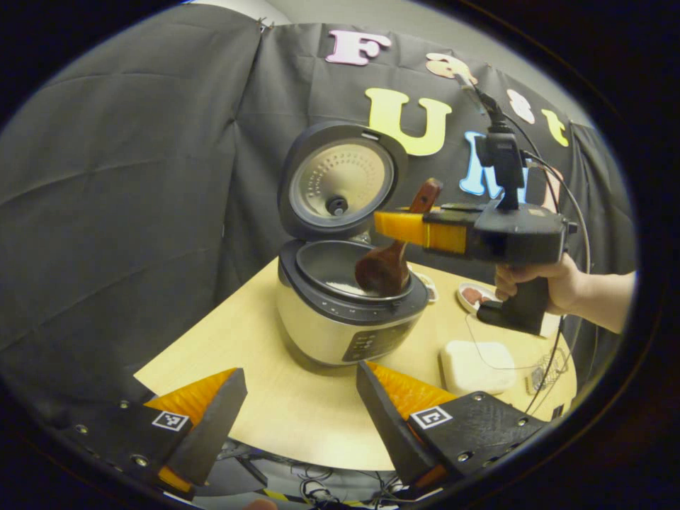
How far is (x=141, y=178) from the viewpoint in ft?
1.551

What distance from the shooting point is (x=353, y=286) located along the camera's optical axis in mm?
484

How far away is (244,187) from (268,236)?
0.911ft

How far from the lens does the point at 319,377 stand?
0.313 m

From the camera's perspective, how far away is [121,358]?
478 millimetres

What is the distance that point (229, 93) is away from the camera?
0.629 meters

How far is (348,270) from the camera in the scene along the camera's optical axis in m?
0.480

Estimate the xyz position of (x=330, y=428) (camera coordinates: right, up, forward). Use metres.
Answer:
(0.003, -0.267, 0.223)

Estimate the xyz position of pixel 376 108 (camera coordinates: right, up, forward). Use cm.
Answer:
(17.6, 64.6, 70.7)

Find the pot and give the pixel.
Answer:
[342, 287]

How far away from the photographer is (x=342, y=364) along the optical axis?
310 mm

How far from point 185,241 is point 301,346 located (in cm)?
71.4

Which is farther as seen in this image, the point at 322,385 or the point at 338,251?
the point at 338,251

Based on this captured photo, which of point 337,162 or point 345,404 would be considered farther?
point 337,162

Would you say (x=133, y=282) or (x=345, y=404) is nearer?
(x=345, y=404)

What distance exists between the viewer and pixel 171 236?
0.657 m

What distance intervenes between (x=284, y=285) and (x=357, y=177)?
0.847 feet

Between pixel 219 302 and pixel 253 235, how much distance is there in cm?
42.5
